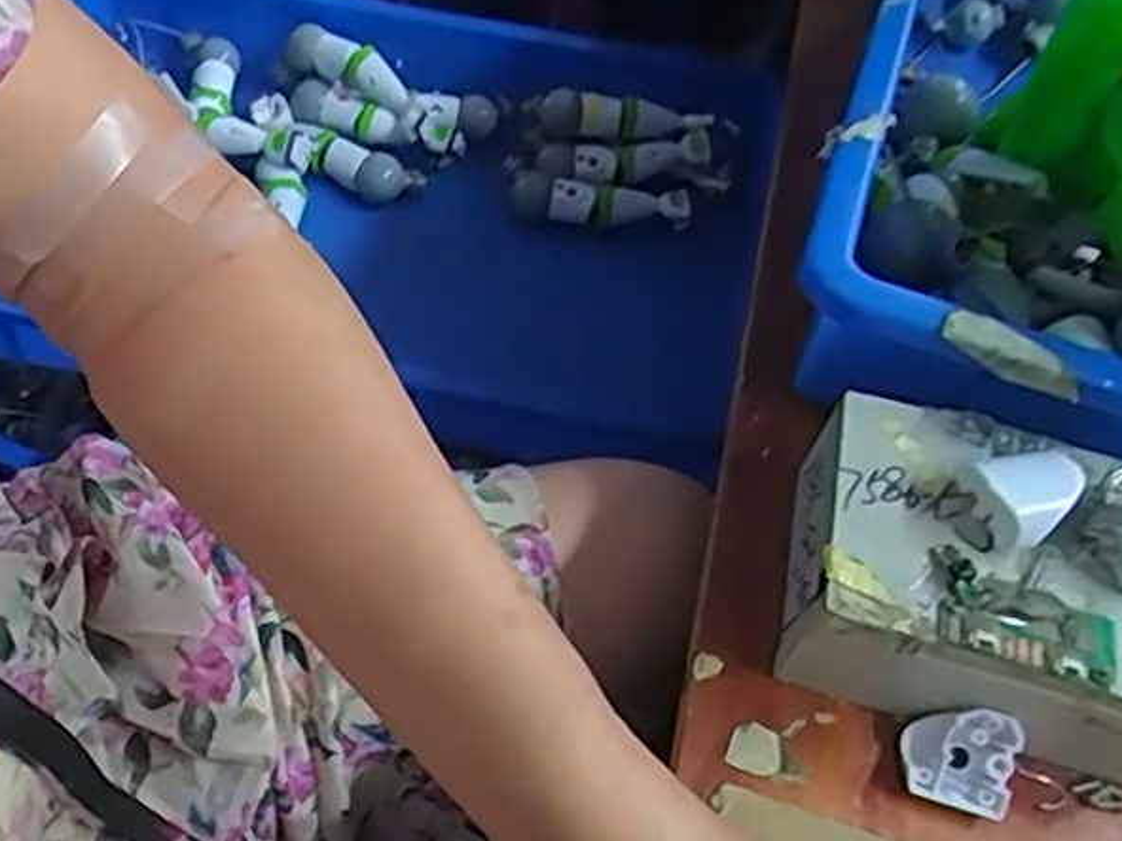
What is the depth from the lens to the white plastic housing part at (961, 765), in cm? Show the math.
Edge pixels: (898, 747), (1024, 747)
Physical size across the line of sight ~ 4.0 cm
Size in the image = 1024 - 898 = 126 px
Focal length ~ 1070 px
Distance = focal length * physical size / size in the image = 1070 * 4.0 / 126 = 34.0 cm
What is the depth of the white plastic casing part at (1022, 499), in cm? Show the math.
Edge pixels: (958, 482), (1086, 482)
Physical size across the line of sight ~ 4.1 cm
Size in the image = 1086 - 958 = 128 px
Distance = focal length * physical size / size in the image = 1070 * 4.1 / 128 = 34.3 cm
